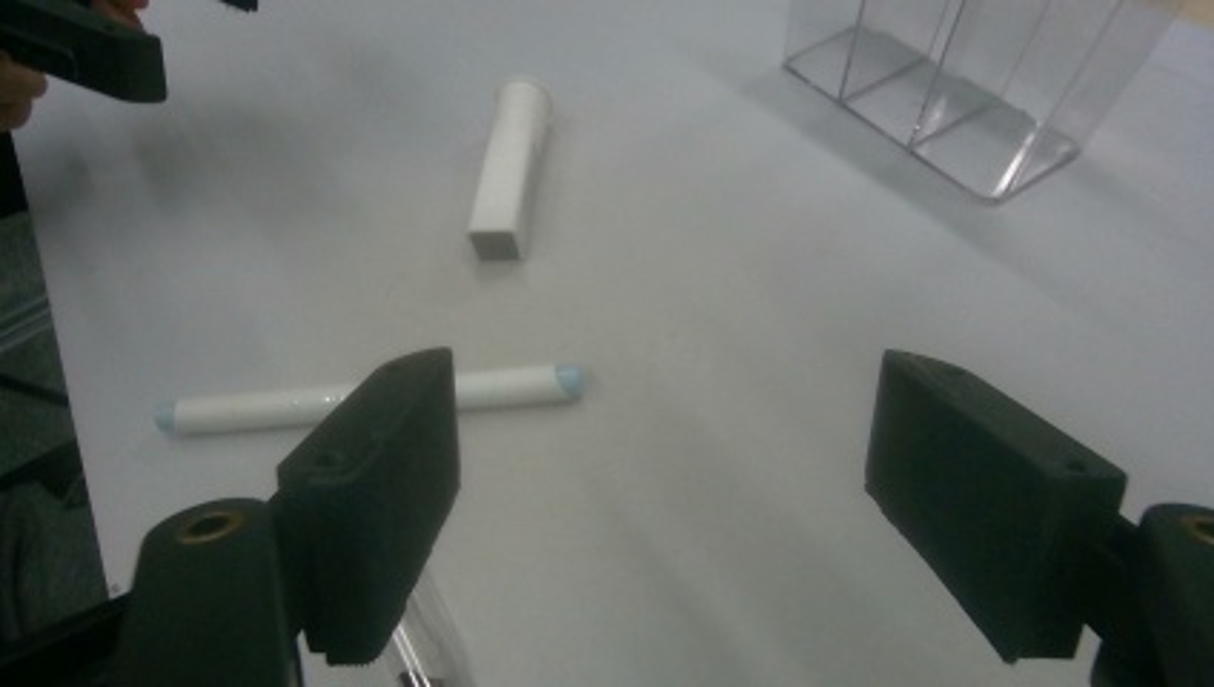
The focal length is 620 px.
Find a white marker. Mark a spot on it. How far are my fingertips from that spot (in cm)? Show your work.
Where the fingertips would meet: at (655, 380), depth ≈ 11.2 cm
White marker: at (525, 104), depth ≈ 27.3 cm
Ahead = object depth − fingertip depth = 27.3 − 11.2 = 16.1 cm
Right of the fingertips ≈ -4.4 cm
Down from the fingertips ≈ -11.2 cm
Straight-line distance = √(ahead² + right² + down²) = √(16.1² + (-4.4)² + (-11.2)²) = 20.1 cm
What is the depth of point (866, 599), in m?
0.172
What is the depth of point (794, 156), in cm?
27.3
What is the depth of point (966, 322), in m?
0.219
